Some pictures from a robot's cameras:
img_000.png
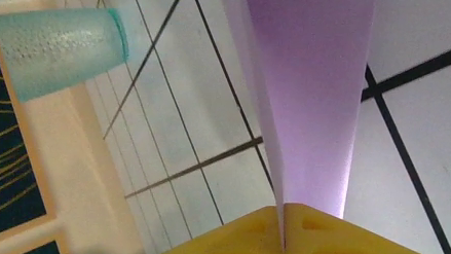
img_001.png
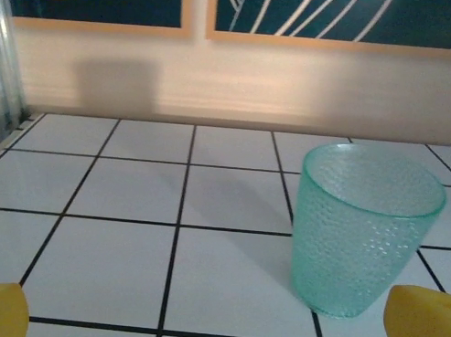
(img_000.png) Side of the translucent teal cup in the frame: left.
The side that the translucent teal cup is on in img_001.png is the right.
